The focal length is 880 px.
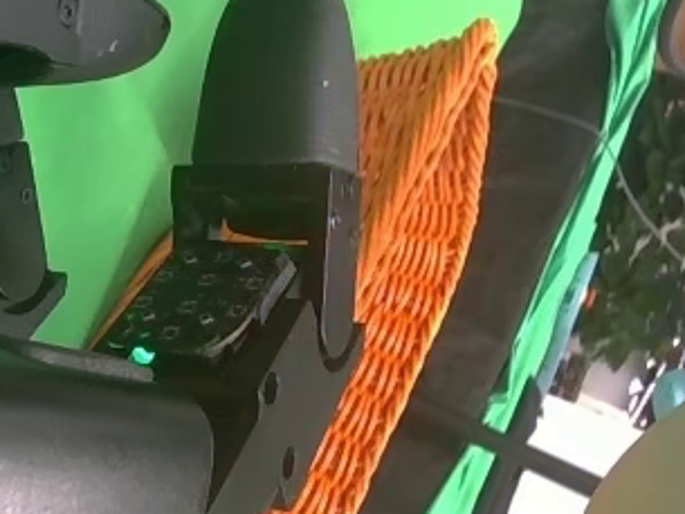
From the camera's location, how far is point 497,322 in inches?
40.50

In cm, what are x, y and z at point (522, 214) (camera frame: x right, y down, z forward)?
(21.5, -5.4, 109.8)

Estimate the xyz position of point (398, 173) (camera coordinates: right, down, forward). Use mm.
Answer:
(19, -30, 316)

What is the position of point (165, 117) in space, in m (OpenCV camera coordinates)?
(-0.064, -0.050, 0.305)

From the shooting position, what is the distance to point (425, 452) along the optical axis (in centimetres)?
93.8

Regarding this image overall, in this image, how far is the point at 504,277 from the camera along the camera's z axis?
1057 mm

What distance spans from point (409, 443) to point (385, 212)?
671 mm

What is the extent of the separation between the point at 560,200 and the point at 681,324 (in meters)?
0.370

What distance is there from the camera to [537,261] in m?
1.070

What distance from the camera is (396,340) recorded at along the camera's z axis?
1.559 ft

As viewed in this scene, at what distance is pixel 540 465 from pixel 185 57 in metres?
0.743

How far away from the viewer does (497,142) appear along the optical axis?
115.2 centimetres

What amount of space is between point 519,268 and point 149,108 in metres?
0.819

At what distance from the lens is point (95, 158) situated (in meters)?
0.272

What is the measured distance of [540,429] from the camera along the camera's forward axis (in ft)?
6.878

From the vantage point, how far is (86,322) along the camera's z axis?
0.298m
